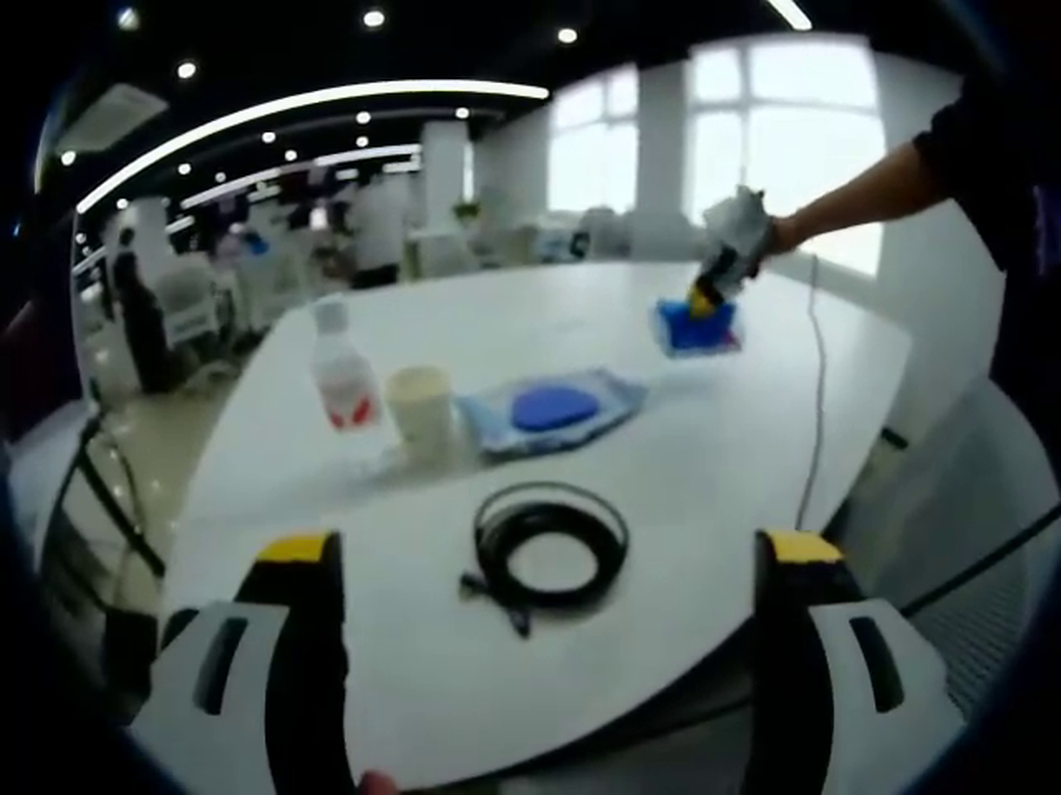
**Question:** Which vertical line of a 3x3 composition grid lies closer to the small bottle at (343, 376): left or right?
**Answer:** left

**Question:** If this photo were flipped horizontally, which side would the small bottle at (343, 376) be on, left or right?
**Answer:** right

